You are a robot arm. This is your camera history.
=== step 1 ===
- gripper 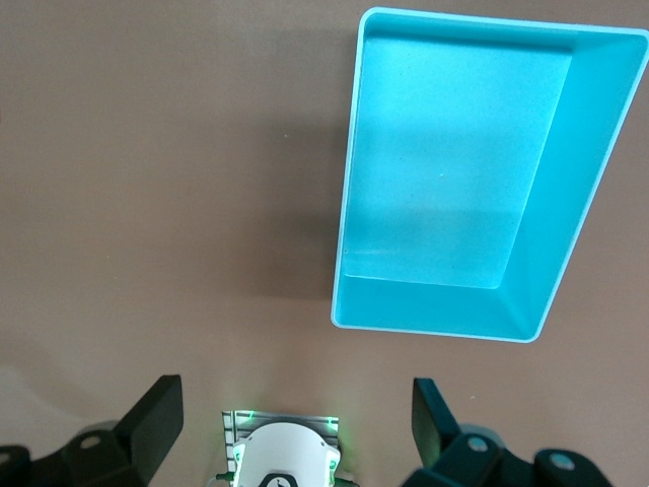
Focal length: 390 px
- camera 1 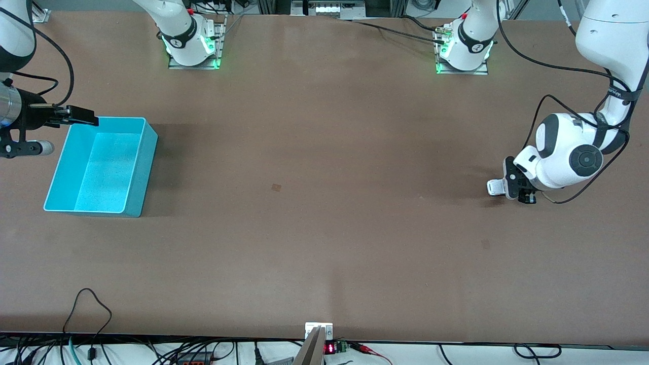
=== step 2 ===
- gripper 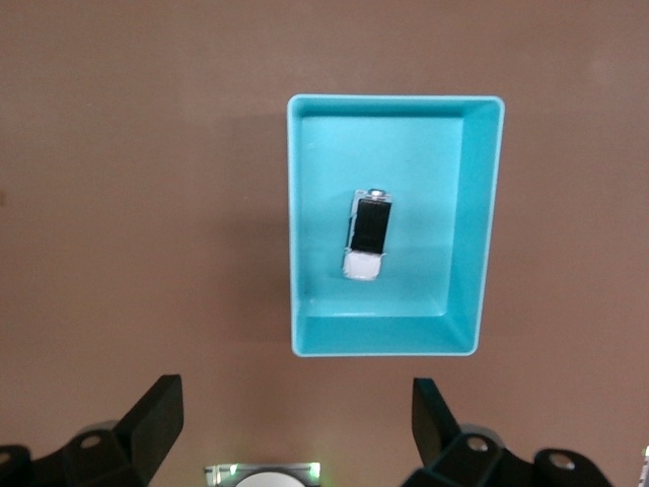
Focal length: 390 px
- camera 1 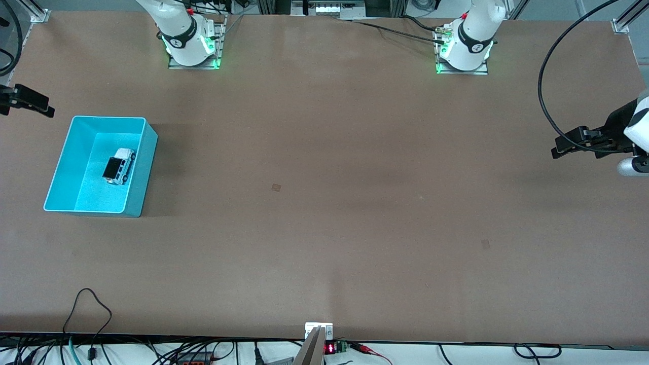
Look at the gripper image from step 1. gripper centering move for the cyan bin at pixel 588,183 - right: 26.3cm / up: 9.4cm
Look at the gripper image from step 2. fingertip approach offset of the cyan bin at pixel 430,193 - 40.2cm
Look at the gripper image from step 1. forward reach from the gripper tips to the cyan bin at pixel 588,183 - 21.8cm
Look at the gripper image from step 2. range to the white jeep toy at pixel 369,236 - 51.9cm
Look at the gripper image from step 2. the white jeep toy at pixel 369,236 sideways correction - right: 7.0cm
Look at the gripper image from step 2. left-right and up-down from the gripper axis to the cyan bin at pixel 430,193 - right: 16.1cm / up: 8.7cm
